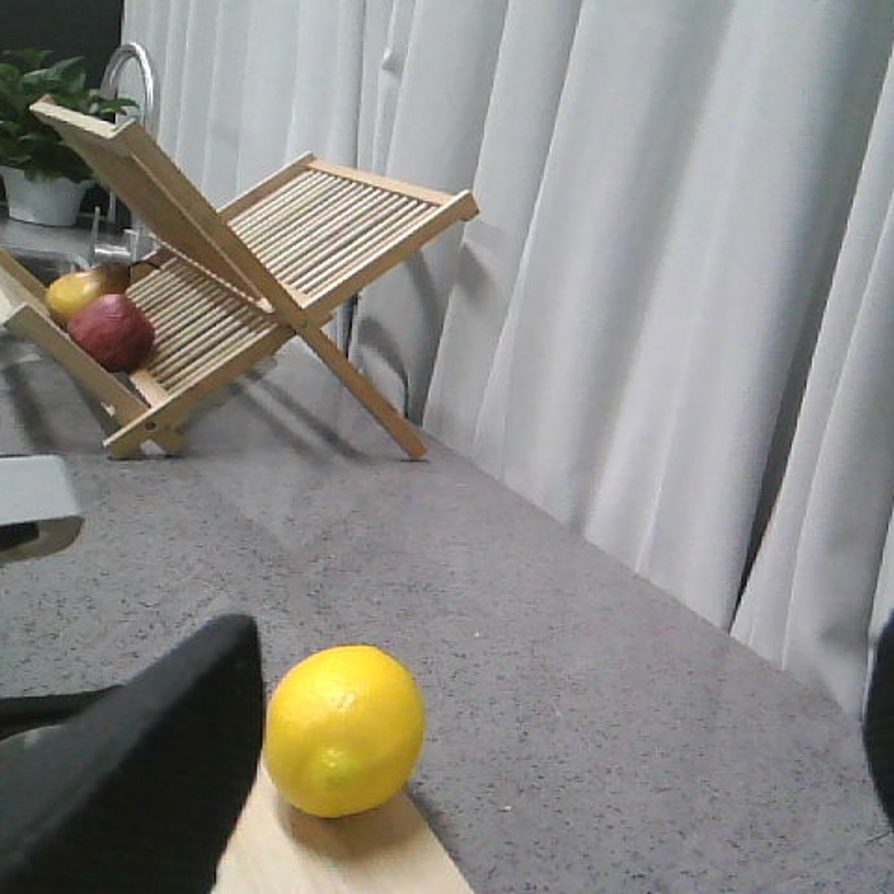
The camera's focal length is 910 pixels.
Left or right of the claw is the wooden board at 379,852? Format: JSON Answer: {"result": "left"}
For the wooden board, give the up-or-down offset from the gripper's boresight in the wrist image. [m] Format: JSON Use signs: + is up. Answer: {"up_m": -0.216}
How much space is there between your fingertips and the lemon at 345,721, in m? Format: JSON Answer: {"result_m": 0.264}
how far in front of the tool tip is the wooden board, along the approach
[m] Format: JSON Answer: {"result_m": 0.185}
